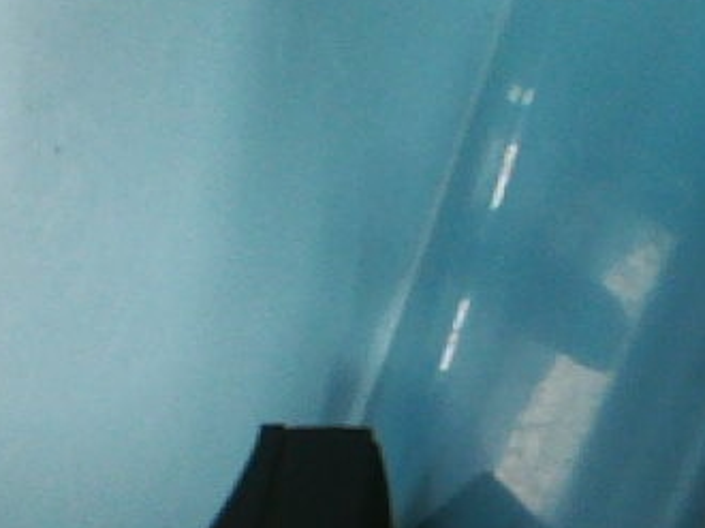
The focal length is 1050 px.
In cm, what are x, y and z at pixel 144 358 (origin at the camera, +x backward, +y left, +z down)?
(-16.0, 3.0, 1.4)

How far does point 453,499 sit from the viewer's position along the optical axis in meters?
0.098

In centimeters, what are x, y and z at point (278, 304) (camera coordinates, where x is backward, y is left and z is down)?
(-16.1, 1.1, 0.6)

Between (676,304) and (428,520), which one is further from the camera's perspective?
(428,520)

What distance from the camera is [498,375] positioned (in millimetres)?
102

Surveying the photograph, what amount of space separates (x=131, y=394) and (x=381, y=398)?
3.7 cm

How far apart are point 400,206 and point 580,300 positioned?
75 mm

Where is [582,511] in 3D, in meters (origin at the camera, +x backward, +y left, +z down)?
(-0.074, -0.016, 0.017)

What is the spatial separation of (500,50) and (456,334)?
49 millimetres

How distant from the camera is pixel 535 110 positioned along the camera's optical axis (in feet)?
0.422

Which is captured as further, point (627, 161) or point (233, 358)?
point (233, 358)

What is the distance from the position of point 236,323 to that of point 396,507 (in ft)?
0.183

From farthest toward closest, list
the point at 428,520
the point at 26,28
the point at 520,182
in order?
the point at 26,28
the point at 520,182
the point at 428,520

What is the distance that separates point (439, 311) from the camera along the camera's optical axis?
14.1 centimetres

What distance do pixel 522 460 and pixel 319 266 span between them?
0.079 metres

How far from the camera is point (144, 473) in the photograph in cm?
16.3

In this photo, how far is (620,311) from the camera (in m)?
0.079

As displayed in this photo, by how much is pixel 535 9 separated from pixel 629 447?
0.085m

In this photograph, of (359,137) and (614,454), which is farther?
(359,137)

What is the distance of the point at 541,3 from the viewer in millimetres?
139

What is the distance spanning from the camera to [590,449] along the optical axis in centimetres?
7.6

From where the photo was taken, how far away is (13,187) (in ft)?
0.501

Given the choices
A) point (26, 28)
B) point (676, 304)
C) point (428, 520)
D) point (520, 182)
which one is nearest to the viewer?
point (676, 304)
